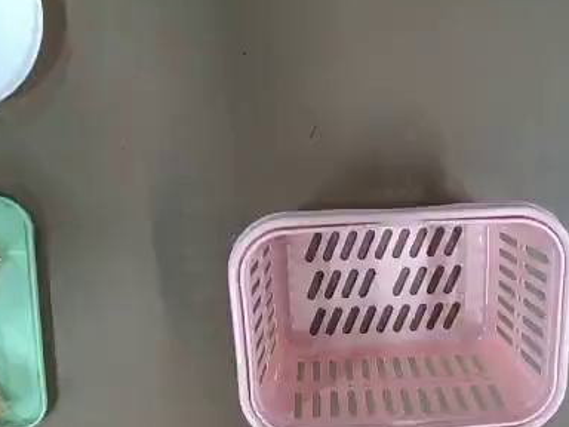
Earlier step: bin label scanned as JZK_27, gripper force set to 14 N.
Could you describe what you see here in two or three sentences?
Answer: A pink plastic basket with rows of slanted slots sits at the lower right on a plain greyish-brown surface. At the left edge, part of a green container or tray is visible, and part of a round white object shows in the top left corner. The rest of the surface is mostly bare, apart from a few tiny specks.
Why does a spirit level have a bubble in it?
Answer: The bubble rises to the highest point of its curved tube, so it sits between the centre marks when the tool is level.
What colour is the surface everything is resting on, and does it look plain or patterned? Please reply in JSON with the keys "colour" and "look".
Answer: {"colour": "greyish brown", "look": "plain"}
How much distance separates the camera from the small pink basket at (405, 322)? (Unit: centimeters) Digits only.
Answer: 60.5
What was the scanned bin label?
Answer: JZK_27
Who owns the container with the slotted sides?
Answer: The photo can't tell me who owns it.
